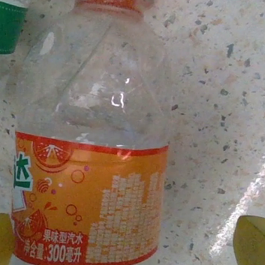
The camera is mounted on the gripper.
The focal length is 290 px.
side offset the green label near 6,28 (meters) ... 0.04 left
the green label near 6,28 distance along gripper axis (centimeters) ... 4
